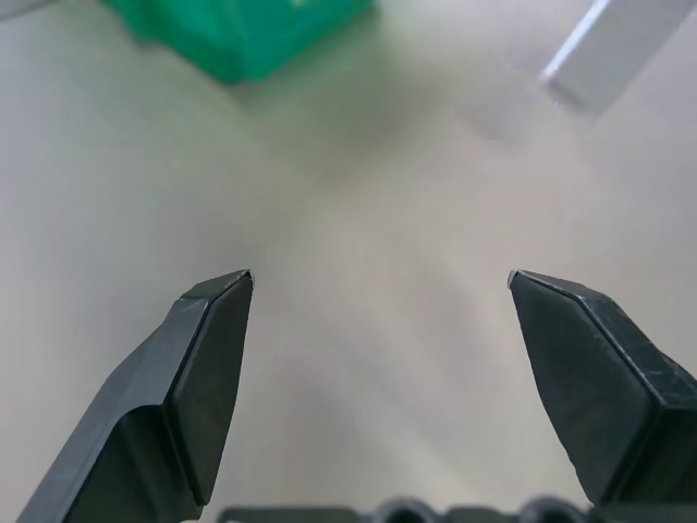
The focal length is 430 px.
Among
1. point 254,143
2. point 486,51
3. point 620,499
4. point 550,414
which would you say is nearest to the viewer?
point 620,499

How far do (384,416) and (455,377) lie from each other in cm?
2.4

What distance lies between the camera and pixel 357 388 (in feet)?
0.40

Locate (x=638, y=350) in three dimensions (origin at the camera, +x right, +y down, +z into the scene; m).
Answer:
(0.045, 0.014, 0.066)

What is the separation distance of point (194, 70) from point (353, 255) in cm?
10.4

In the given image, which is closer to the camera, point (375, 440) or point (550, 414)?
point (550, 414)

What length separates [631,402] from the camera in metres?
0.06

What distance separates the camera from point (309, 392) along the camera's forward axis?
11.5cm

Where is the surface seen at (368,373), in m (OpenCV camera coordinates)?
(0.006, 0.032, 0.124)

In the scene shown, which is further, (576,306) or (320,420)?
(320,420)

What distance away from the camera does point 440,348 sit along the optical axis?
0.428 ft

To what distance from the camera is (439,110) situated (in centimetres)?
18.2

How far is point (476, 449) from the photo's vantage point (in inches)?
4.57

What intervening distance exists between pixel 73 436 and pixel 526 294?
0.299 feet

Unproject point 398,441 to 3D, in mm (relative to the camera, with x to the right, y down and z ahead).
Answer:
(13, 48, 115)

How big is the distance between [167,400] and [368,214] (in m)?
0.10

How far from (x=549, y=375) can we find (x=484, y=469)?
43 mm

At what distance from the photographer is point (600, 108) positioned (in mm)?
197

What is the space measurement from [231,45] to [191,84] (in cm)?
3.1

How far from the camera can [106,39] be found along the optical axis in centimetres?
17.5

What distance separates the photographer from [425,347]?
5.13 inches

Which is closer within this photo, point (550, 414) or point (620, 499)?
point (620, 499)

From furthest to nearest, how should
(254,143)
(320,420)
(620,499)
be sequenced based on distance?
(254,143) > (320,420) > (620,499)
